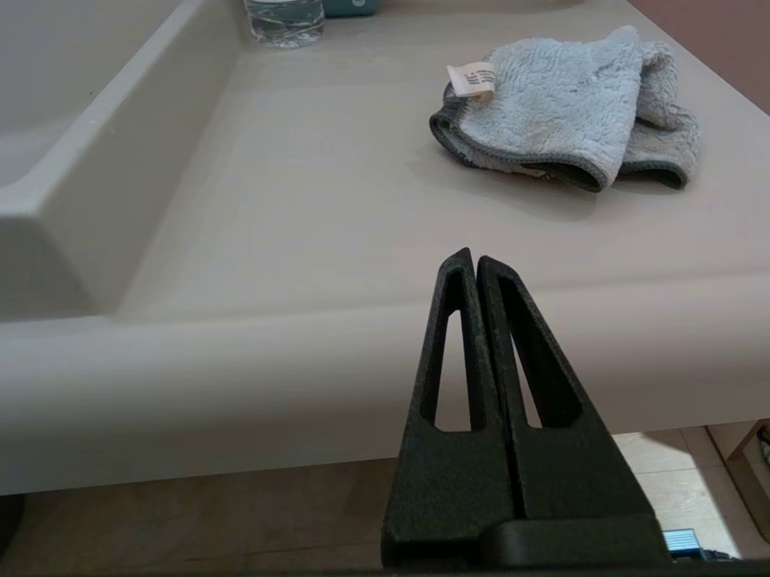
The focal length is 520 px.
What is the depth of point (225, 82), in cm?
38.1
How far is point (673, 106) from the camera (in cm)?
29.9
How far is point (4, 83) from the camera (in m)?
0.430
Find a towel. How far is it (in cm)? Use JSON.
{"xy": [581, 123], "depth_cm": 25.9}
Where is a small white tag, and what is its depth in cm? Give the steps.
Location: (474, 77)
Endpoints: (451, 81), (494, 81)
Apparent size = 494 - 451 = 43 px
Actual size ≈ 2.3 cm
Depth = focal length * actual size / apparent size = 520 * 2.3 / 43 = 27.8 cm
